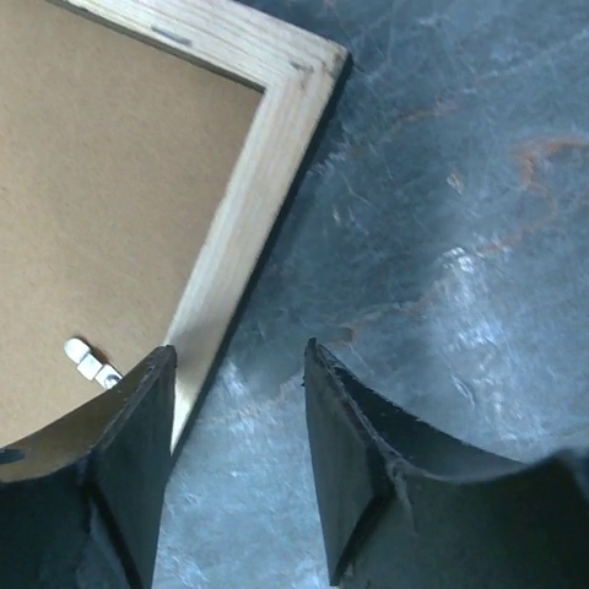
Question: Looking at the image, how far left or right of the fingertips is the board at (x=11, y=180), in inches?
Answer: left 2.9 in

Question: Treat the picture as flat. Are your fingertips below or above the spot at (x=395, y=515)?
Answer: above

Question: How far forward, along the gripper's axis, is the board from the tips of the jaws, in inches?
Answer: approx. 2.2 in

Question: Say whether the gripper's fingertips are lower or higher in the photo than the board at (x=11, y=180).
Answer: lower

